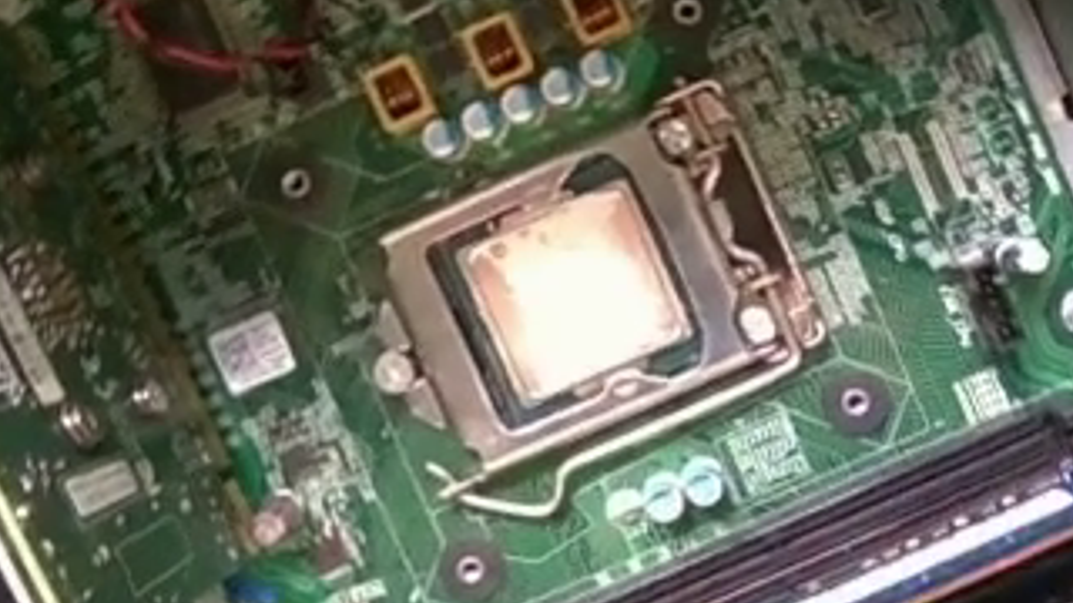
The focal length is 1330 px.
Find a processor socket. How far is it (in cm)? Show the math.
Pixel: (605, 296)
Opposite edges: (414, 371), (775, 217)
Span in the image = √((775 - 414)² + (371 - 217)²) = 392 px
Real span ≈ 6.9 cm
Distance from the camera = focal length × real span / span in the image = 1330 × 6.9 / 392 = 23.4 cm
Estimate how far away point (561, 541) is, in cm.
23.8
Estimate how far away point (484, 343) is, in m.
0.232
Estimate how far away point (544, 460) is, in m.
0.237
